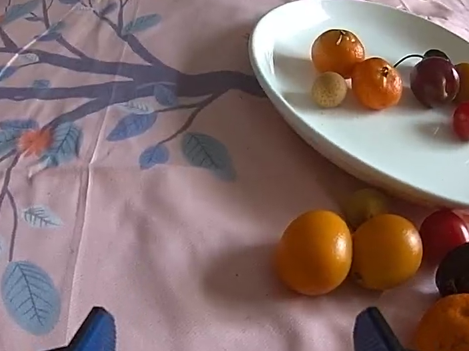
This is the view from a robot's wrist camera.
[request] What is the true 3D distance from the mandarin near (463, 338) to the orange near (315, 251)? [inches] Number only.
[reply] 2.9
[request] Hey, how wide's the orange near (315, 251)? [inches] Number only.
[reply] 1.3
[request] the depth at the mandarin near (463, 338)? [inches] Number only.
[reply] 5.6
